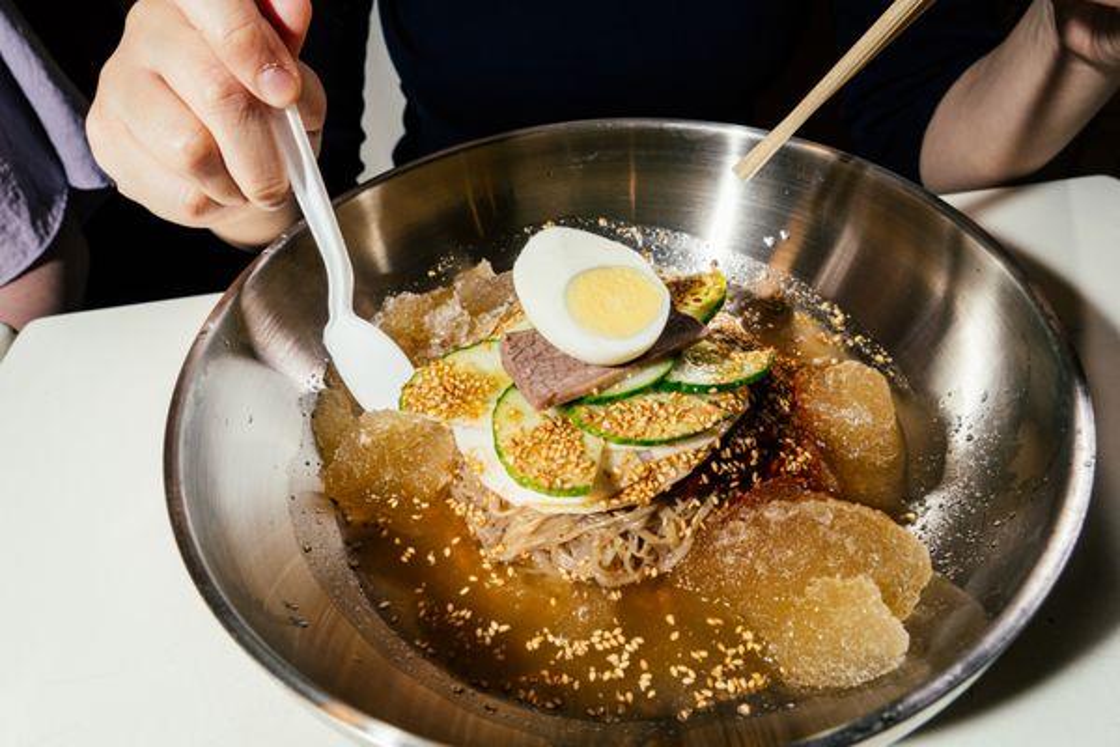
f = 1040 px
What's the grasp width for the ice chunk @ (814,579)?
5.9 cm
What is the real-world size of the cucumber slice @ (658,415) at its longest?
5.7 cm
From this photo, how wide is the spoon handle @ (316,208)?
1.0 cm
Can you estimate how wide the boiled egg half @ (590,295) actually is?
4.0 cm
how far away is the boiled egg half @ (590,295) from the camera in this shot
35.0 cm
